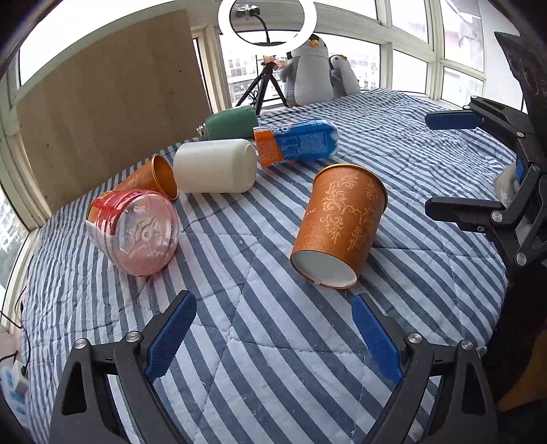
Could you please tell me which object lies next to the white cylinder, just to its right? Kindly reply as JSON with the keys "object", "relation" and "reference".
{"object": "blue and orange packet", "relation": "next to", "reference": "white cylinder"}

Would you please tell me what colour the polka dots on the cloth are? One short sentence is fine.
The cloth has no polka dots; it has blue-grey and white stripes.

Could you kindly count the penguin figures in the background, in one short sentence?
There are two penguin figures in the background.

depth from camera for the green flask at pixel (232, 123)
[centimetres] Number only.
37.6

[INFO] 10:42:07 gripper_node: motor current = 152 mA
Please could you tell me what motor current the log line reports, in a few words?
152 mA

